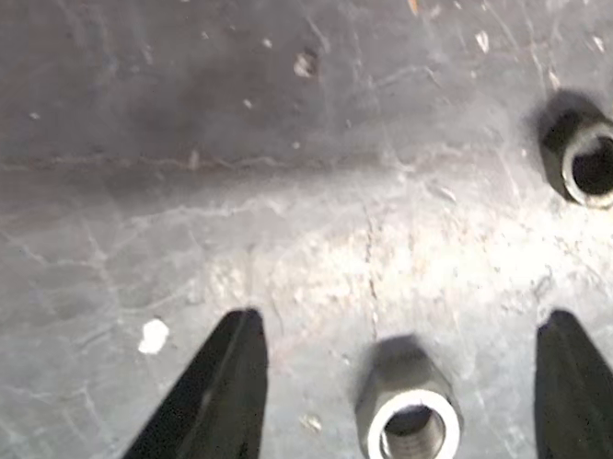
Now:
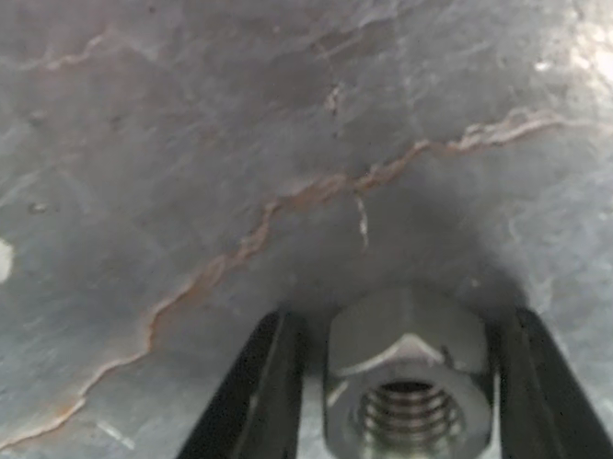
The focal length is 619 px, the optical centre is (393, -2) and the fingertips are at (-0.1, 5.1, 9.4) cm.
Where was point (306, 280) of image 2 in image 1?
[341, 352]
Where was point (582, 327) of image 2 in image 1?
[491, 386]
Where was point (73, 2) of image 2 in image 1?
[244, 180]
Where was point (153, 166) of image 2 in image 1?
[265, 275]
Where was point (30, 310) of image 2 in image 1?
[167, 374]
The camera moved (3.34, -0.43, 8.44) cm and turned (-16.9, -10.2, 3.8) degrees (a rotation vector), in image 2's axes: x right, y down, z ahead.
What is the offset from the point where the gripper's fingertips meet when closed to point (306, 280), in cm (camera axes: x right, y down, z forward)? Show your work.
Same point in image 1: (341, 352)
Lens distortion: small
Without the rotation = (341, 352) rotated by (16.9, 10.2, -3.8) degrees = (467, 139)
Shift in x = 467 - 306 = 161 px
Pixels from centre = 467 - 393 = 74 px
Depth = (focal length * move right - pixels from centre * move ahead) / shift = (619 * 3.34 - 74 * 8.44) / 161 = (2067.46 - 624.56) / 161 = 1442.9 / 161 = 9.0 cm
Right of the camera ≈ -1.3 cm
Down from the camera ≈ 3.8 cm
Offset = (right, down, depth) - fingertips = (-1.3, 3.8, 9.0) - (-0.1, 5.1, 9.4) = (-1.2, -1.3, -0.4) cm
Between the fingers? maybe
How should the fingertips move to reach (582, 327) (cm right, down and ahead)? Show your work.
Same point in image 1: (491, 386)
Lens distortion: small, but non-square pixels can throw off triangulation
Depth ≈ 9.6 cm
Right of the camera ≈ 2.9 cm
Down from the camera ≈ 4.8 cm
Offset = (right, down, depth) - fingertips = (2.9, 4.8, 9.6) - (-0.1, 5.1, 9.4) = (3.0, -0.3, 0.2) cm
Between the fingers? maybe
